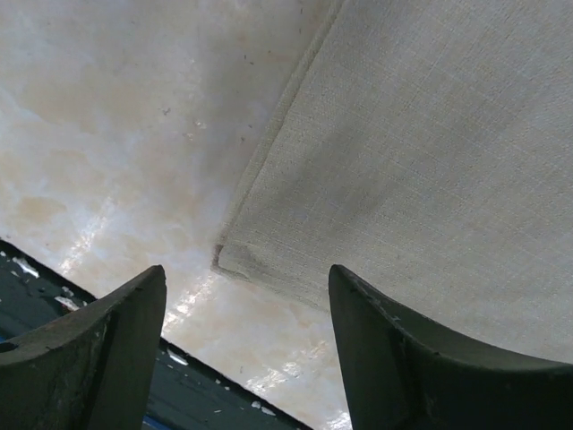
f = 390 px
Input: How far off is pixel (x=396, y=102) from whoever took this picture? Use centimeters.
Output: roughly 14.0 cm
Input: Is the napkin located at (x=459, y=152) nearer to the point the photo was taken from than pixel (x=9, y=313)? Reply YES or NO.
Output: YES
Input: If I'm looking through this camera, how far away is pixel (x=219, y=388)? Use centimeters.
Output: roughly 22.7 cm
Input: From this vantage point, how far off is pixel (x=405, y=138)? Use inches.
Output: roughly 5.8 in
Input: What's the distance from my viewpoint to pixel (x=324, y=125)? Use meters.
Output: roughly 0.145 m
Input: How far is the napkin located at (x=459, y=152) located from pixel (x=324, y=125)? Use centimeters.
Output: roughly 5.2 cm
